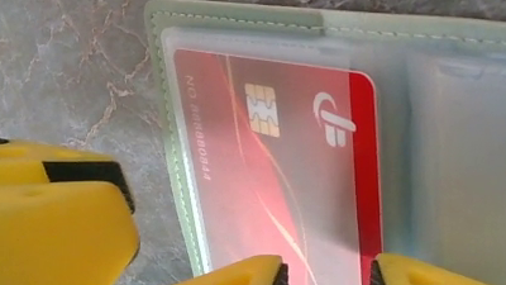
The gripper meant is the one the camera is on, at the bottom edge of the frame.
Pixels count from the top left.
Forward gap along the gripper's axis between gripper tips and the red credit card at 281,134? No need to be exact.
That'd be 2 centimeters.
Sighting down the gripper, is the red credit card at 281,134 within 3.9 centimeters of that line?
Yes.
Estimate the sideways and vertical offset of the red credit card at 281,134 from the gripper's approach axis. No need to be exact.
It's 1 centimeter left and 2 centimeters up.
